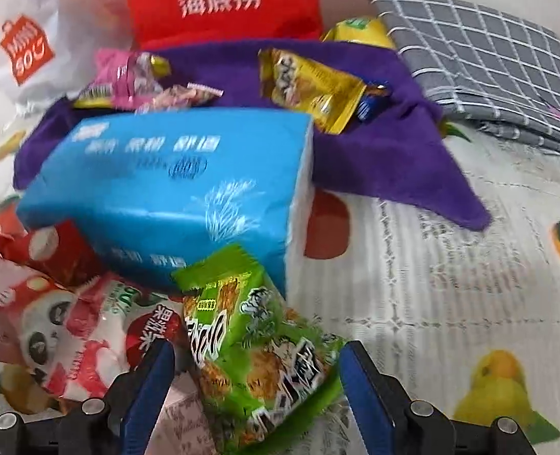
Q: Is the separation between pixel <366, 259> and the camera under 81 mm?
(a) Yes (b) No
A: b
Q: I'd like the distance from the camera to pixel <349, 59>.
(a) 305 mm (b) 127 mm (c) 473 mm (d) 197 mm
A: a
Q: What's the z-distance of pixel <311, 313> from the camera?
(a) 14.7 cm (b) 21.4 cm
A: a
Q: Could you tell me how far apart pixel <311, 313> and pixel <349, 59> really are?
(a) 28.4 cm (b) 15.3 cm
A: a
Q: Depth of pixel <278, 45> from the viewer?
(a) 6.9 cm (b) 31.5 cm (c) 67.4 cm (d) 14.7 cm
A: b
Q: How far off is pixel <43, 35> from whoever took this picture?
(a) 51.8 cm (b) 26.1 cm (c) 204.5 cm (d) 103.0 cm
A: b
